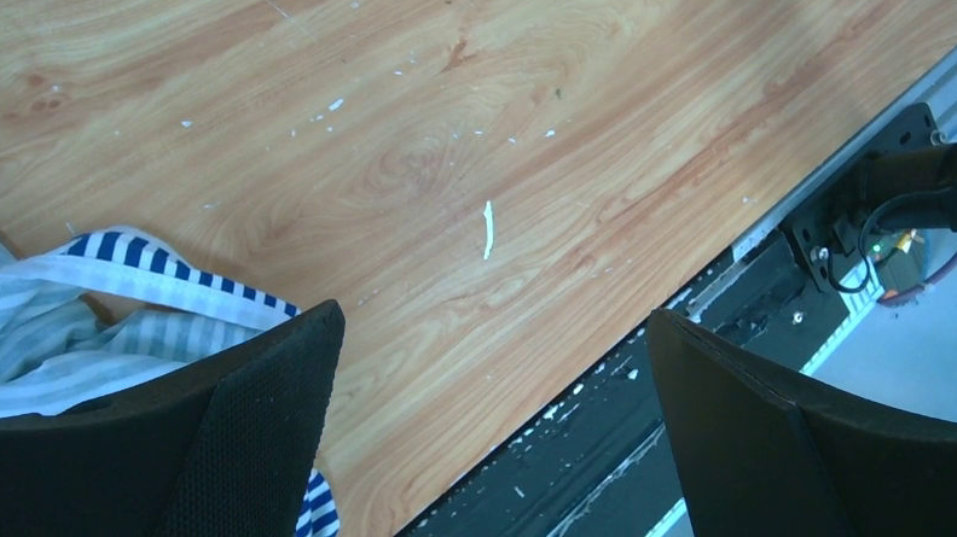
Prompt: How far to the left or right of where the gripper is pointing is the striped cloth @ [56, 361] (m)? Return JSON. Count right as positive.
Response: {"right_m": -0.161}

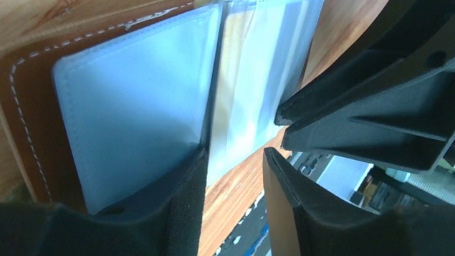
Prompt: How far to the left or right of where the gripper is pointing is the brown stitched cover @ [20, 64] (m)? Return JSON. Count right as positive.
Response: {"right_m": -0.045}

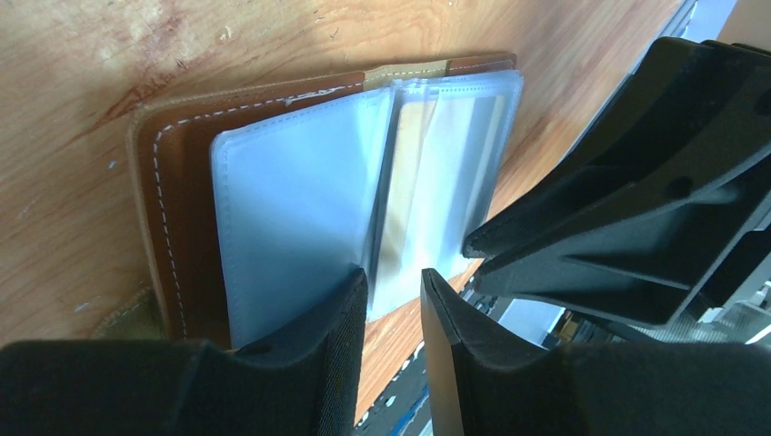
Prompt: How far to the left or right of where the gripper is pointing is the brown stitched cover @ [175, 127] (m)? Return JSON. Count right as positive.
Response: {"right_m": -0.042}

